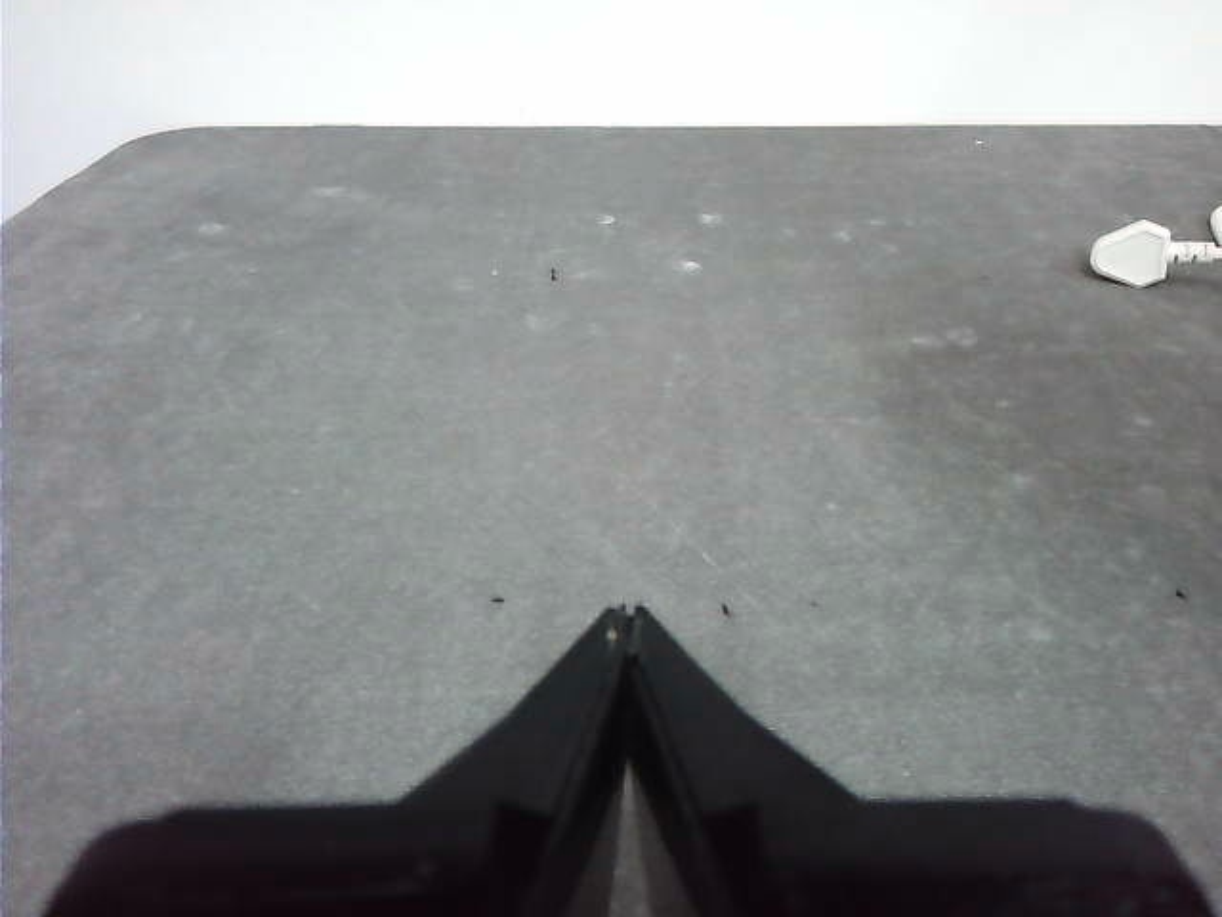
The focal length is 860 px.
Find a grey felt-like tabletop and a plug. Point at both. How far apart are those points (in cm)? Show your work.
Grey felt-like tabletop: at (382, 421), depth ≈ 35.3 cm
Plug: at (1142, 251), depth ≈ 45.5 cm
Offset across the image ≈ 38.0 cm
Depth offset = 45.5 - 35.3 = 10.2 cm
Total distance = √(offset across the image² + depth offset²) = √(38.0² + 10.2²) = 39.3 cm
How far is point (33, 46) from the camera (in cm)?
63.4
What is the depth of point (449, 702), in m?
0.243
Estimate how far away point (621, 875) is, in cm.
20.3
